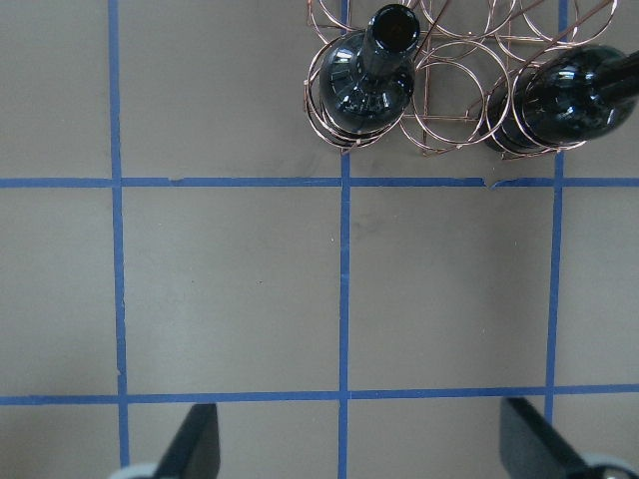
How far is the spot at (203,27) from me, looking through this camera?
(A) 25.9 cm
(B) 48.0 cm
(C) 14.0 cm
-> (B) 48.0 cm
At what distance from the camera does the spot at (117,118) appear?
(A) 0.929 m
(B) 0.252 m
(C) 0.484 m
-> (C) 0.484 m
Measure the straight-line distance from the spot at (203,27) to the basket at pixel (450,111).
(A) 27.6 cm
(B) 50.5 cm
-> (A) 27.6 cm
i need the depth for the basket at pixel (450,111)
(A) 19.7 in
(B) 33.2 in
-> (A) 19.7 in
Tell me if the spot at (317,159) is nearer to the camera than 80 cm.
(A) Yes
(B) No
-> (A) Yes
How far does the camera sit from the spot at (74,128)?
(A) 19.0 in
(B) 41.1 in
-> (A) 19.0 in
